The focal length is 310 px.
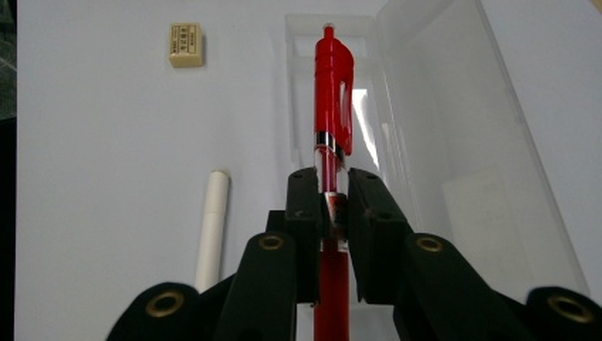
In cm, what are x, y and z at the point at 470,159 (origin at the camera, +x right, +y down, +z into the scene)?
(9.0, -0.6, 16.2)

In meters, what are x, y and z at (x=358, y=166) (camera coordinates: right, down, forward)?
(0.041, -0.002, 0.216)

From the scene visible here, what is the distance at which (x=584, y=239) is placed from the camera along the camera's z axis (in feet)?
0.690

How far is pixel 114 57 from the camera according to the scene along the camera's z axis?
0.235m

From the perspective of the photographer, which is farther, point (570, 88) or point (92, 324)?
point (570, 88)

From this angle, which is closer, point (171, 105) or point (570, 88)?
point (171, 105)

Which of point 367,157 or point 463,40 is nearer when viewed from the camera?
point 463,40

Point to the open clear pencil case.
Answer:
[456,142]

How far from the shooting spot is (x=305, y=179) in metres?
0.089

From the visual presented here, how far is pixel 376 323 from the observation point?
0.592 feet

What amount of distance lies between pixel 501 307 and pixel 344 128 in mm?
65

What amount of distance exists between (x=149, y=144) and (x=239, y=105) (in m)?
0.067

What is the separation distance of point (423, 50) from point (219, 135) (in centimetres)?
14.8

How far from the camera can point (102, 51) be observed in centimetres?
23.6

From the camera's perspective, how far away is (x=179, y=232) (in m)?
0.191

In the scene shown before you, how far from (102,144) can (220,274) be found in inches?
4.75

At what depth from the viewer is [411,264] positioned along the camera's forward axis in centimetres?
6.0

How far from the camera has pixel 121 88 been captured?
0.738 ft

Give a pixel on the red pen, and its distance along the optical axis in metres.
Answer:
(334,93), 0.101 metres
